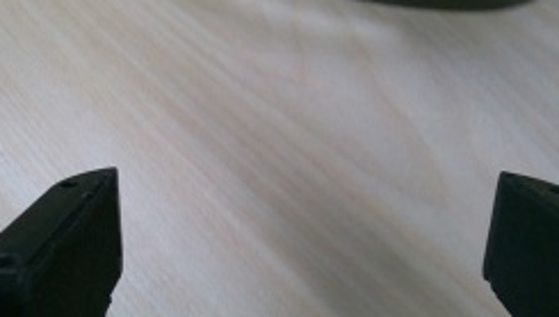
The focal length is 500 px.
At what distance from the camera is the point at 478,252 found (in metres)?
0.146

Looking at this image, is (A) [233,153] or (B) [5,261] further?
(A) [233,153]

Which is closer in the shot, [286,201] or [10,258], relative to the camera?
[10,258]

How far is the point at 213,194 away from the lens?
0.157m

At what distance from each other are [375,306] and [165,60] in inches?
4.04

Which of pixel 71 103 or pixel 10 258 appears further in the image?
pixel 71 103

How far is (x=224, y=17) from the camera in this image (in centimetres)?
16.4

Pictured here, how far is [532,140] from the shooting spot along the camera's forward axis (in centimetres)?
14.7

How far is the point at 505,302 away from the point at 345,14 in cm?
10.0

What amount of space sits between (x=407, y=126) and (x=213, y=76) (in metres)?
0.063

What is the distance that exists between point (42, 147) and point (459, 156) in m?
0.136

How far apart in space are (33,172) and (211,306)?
0.076m

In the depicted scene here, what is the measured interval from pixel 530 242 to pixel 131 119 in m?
0.123

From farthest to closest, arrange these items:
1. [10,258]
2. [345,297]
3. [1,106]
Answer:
1. [1,106]
2. [345,297]
3. [10,258]

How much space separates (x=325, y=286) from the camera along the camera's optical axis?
15.0cm

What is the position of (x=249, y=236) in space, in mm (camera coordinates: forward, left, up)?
(154, 9, -24)

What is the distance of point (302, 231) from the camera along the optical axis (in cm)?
15.2

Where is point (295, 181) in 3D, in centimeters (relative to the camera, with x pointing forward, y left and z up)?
(15.5, -0.5, -0.7)

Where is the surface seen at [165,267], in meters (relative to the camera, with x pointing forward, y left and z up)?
(0.156, 0.036, -0.035)

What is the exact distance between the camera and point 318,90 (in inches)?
6.18

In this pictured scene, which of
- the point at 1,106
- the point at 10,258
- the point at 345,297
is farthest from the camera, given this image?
the point at 1,106

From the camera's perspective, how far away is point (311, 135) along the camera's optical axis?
156 millimetres

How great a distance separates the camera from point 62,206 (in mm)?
79
